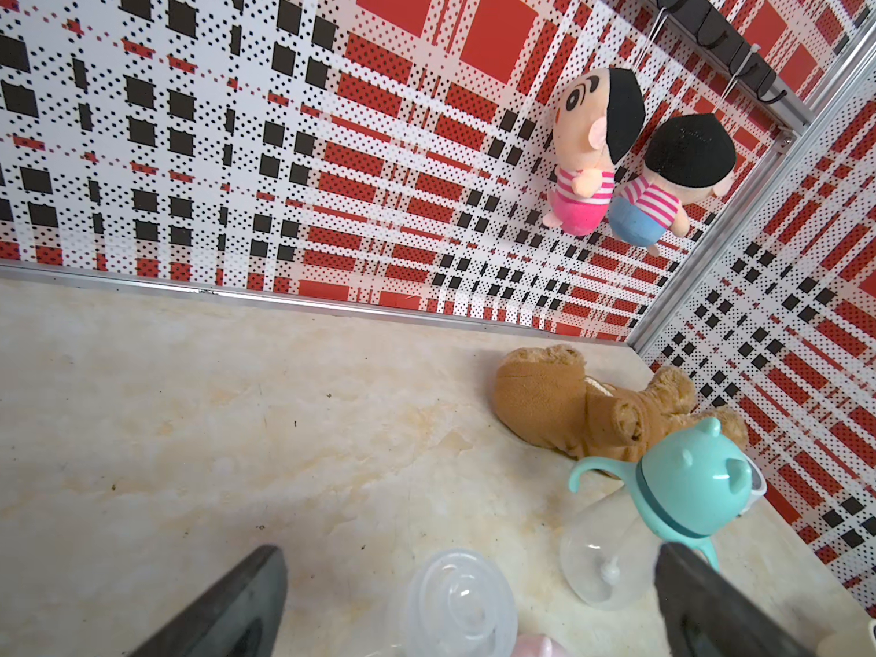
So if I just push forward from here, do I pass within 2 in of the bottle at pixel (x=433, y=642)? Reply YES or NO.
NO

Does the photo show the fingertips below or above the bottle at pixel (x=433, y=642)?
above

